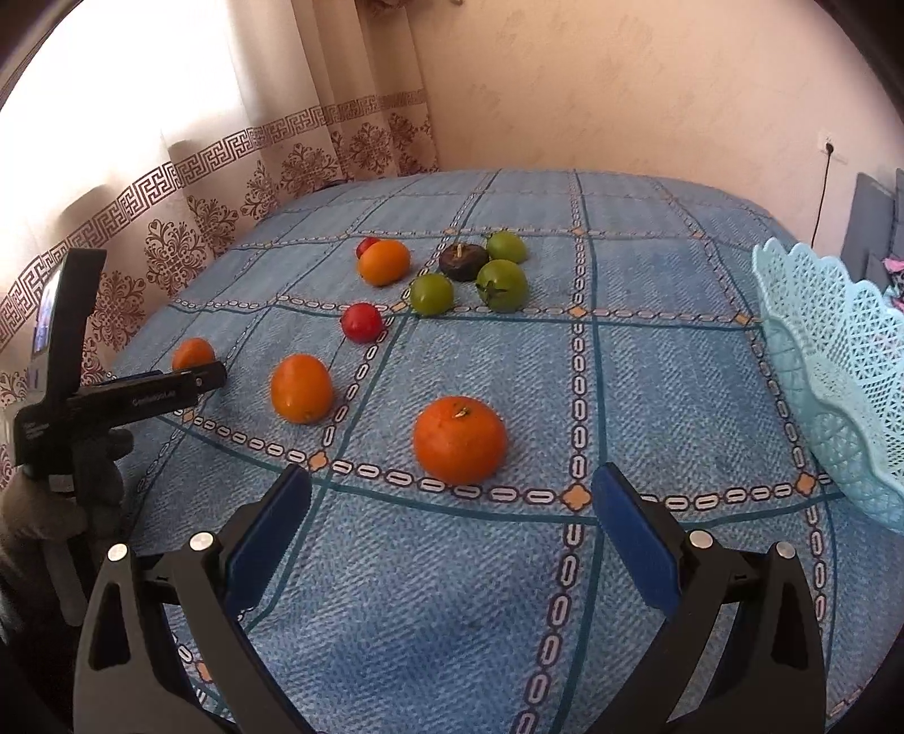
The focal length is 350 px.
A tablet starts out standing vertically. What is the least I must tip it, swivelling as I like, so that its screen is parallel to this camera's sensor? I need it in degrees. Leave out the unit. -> 44
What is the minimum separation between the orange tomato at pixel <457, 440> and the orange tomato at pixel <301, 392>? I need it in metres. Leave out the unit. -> 0.059
